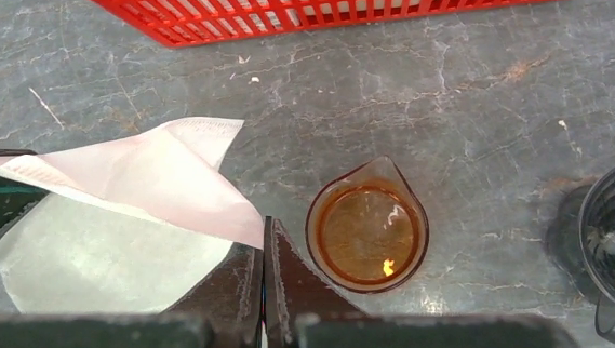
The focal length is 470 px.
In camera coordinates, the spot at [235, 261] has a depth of 10.6 cm.
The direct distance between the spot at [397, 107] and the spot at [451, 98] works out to 4.6 cm.
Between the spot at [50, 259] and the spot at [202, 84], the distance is 30.9 cm.
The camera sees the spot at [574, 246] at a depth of 37.5 cm.
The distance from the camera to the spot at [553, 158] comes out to 39.2 cm.
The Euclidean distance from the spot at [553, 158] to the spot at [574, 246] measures 7.1 cm.
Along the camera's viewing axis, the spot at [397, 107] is 41.8 cm out.
